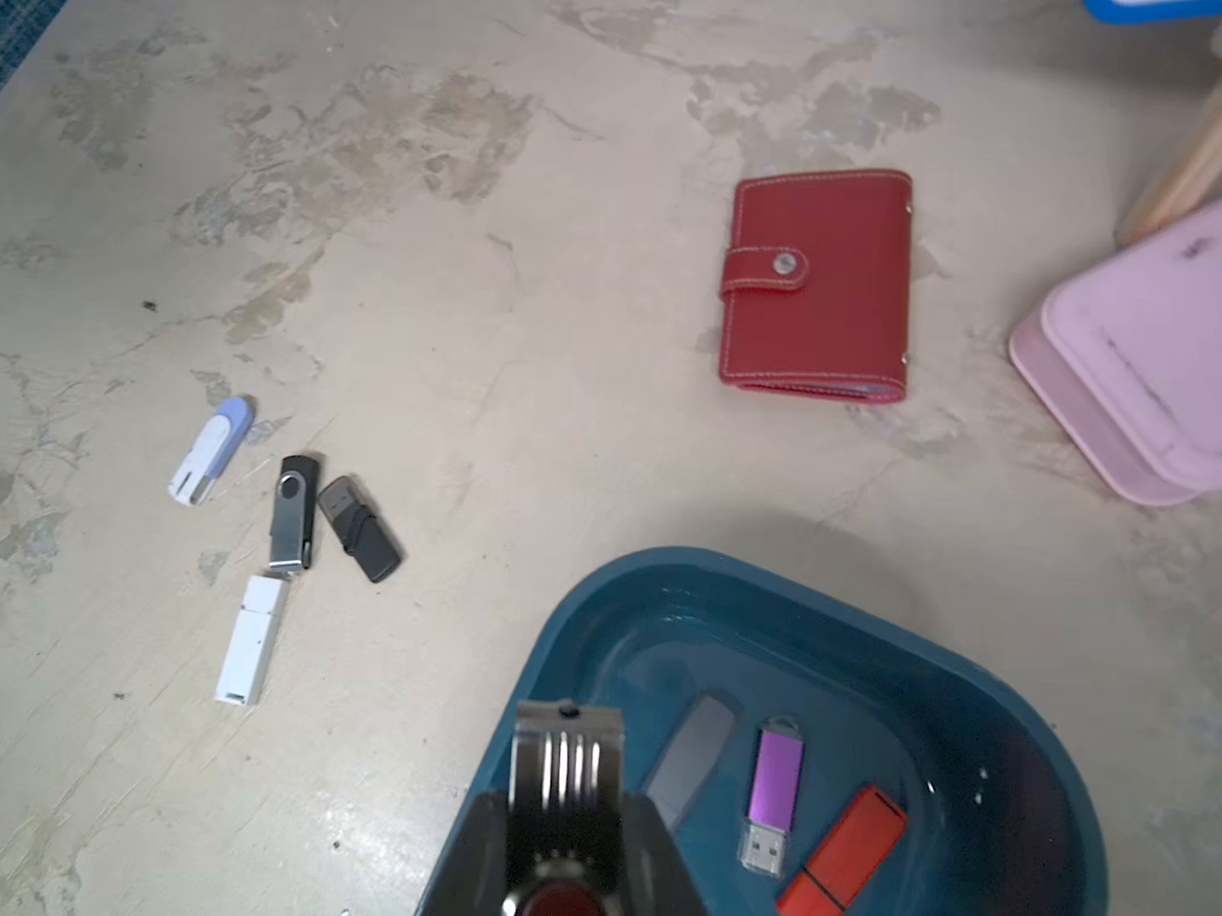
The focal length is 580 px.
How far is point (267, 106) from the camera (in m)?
0.39
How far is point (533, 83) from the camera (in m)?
0.35
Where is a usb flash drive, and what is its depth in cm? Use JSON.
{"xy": [566, 751], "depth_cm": 8.9}
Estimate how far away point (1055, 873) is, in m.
0.16
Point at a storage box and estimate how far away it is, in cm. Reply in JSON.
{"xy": [903, 672], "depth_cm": 19.1}
